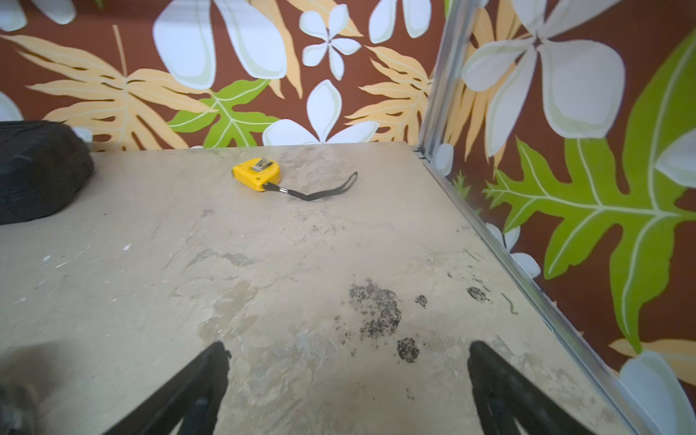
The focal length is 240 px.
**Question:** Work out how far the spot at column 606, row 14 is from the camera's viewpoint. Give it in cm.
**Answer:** The depth is 22.3 centimetres.

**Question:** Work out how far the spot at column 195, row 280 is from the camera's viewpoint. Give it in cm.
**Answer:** The depth is 24.3 centimetres.

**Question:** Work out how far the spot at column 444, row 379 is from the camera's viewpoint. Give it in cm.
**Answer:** The depth is 19.0 centimetres.

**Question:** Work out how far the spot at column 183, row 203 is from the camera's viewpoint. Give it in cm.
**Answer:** The depth is 32.6 centimetres.

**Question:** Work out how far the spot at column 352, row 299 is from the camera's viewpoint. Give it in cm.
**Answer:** The depth is 23.6 centimetres.

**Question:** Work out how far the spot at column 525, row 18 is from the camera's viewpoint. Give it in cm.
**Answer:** The depth is 30.4 centimetres.

